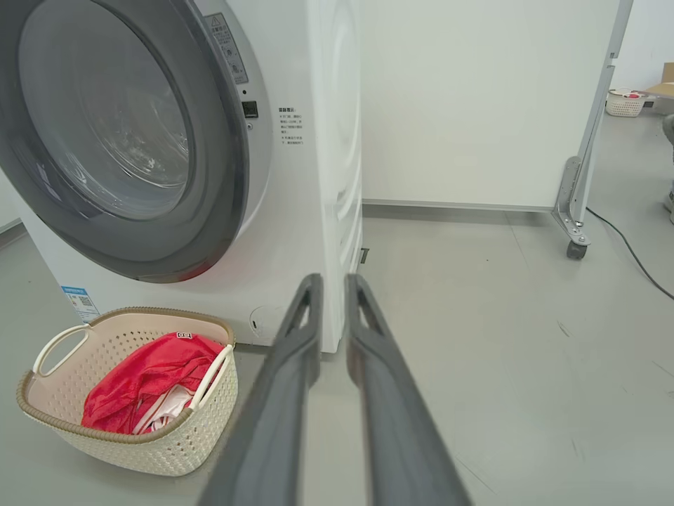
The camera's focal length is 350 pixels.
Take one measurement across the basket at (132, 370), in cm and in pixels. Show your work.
Actual size ≈ 23.5 cm
Edges: (109, 462), (148, 308)
Size in pixels = √((148 - 109)² + (462 - 308)²) = 159 px
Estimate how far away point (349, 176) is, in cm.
67.5
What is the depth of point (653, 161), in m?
1.42
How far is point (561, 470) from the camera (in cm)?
45.1
